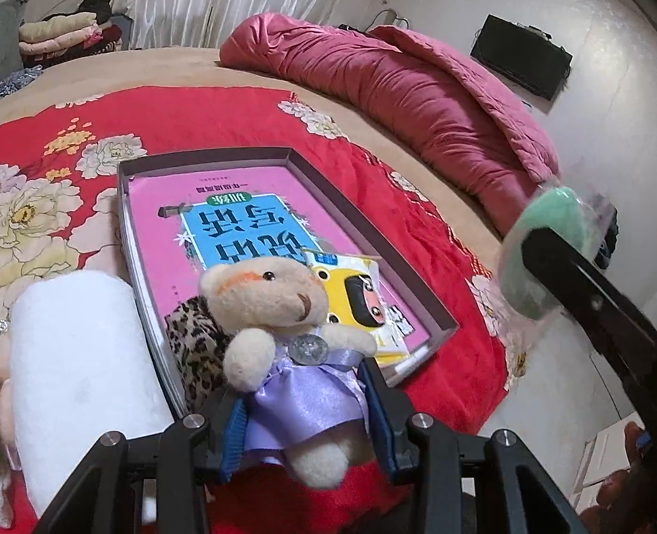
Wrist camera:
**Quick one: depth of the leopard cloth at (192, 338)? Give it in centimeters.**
About 14.8 centimeters.

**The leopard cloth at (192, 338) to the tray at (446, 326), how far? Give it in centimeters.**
About 21.0 centimeters.

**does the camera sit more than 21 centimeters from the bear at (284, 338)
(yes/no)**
No.

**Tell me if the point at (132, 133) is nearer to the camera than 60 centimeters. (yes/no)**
Yes.

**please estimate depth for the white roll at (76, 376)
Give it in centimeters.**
About 7.5 centimeters.

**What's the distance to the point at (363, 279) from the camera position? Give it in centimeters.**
About 25.0 centimeters.

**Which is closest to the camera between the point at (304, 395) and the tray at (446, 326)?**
The point at (304, 395).

